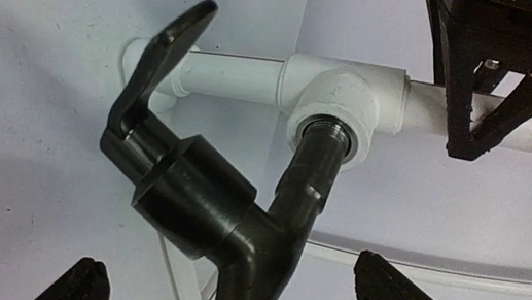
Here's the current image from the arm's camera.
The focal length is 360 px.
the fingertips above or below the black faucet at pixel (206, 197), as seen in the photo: below
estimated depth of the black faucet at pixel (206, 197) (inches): 4
